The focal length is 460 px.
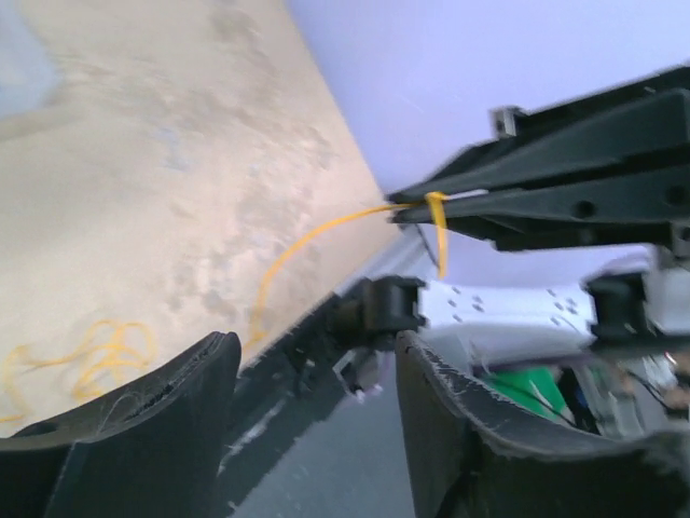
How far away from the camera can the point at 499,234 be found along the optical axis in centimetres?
24.9

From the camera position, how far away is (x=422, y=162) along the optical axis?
80.8cm

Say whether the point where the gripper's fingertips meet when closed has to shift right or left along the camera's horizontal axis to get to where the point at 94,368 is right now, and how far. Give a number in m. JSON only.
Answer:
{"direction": "left", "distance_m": 0.225}

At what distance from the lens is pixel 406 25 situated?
722 millimetres

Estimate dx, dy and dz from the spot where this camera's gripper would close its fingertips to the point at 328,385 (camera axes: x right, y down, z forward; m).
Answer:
(-0.013, 0.142, 0.465)

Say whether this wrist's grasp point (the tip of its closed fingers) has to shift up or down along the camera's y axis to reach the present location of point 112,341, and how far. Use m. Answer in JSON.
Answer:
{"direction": "down", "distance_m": 0.054}

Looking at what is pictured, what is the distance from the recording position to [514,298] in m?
0.539

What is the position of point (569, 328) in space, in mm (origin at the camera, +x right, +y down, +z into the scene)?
(250, 77, 515)

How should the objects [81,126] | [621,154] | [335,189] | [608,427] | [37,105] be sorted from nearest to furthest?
[621,154], [37,105], [81,126], [335,189], [608,427]

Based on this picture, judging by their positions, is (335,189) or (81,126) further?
(335,189)

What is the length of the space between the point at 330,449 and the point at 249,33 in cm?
60.3

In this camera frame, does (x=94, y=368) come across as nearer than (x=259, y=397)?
Yes

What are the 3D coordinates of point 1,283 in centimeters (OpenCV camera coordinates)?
(-29.7, 2.1, 39.2)

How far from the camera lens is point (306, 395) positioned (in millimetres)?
584

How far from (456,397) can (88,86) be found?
0.545m

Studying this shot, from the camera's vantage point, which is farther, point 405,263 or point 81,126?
point 405,263

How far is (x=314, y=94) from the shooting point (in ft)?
2.520

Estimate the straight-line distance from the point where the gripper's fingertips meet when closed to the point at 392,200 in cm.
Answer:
8.4

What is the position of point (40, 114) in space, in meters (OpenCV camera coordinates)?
(-0.301, -0.142, 0.450)

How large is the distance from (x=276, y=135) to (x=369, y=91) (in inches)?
8.48

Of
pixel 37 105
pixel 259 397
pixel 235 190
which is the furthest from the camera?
pixel 235 190

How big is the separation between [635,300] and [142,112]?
0.597 meters

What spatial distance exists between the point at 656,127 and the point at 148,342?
453mm

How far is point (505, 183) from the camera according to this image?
202 millimetres

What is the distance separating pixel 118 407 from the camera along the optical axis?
83 millimetres

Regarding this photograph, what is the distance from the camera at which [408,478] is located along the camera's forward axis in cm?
67.8

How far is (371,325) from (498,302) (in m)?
0.150
